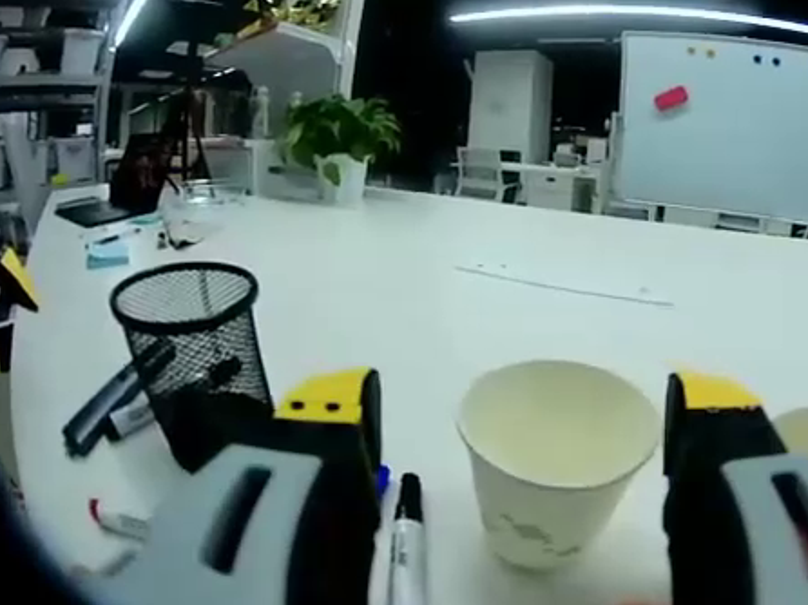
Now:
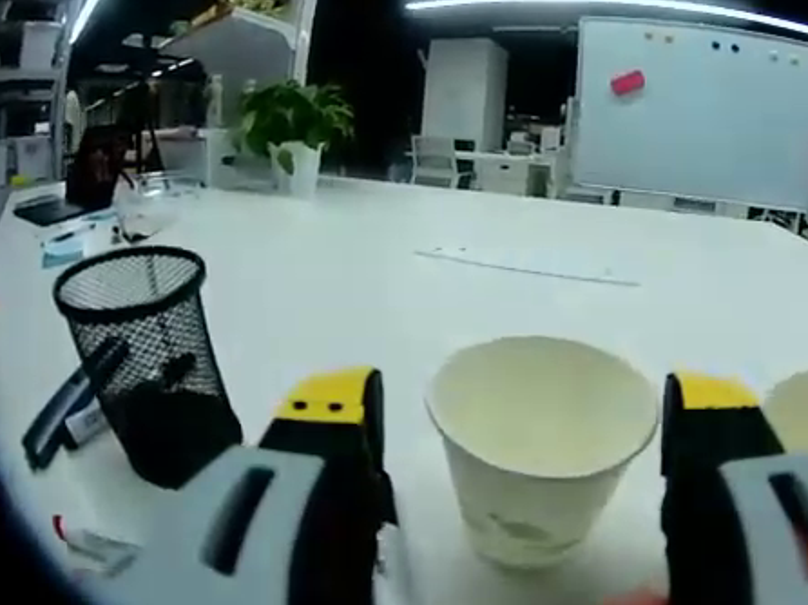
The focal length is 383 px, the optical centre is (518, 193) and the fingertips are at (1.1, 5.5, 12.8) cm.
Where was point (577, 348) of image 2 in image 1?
[597, 374]
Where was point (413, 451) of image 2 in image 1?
[444, 460]
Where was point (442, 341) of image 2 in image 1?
[478, 359]
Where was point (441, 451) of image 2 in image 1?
[467, 462]
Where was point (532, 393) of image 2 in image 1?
[550, 413]
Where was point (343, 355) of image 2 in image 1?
[365, 360]
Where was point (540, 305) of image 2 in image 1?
[576, 324]
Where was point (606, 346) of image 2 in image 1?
[624, 373]
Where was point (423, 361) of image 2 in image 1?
[459, 376]
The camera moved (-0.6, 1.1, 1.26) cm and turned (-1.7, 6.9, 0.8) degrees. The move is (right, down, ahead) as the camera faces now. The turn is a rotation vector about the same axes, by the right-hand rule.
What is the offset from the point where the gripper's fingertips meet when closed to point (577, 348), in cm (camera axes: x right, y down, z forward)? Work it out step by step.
In image 1: (597, 374)
Lens distortion: too large to triangulate
Depth by eye ~ 13.5 cm
Right of the camera ~ 2.2 cm
Down from the camera ~ 5.9 cm
Offset = (right, down, depth) - fingertips = (2.2, 5.9, 13.5) - (1.1, 5.5, 12.8) = (1.1, 0.4, 0.7) cm
If I closed now, would that point be between the fingertips? maybe
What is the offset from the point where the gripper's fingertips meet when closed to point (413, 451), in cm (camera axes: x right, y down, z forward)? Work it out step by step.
In image 1: (444, 460)
Lens distortion: too large to triangulate
Depth by eye ~ 16.0 cm
Right of the camera ~ -5.4 cm
Down from the camera ~ 13.5 cm
Offset = (right, down, depth) - fingertips = (-5.4, 13.5, 16.0) - (1.1, 5.5, 12.8) = (-6.5, 8.0, 3.2) cm
If I closed now, would that point be between the fingertips? no
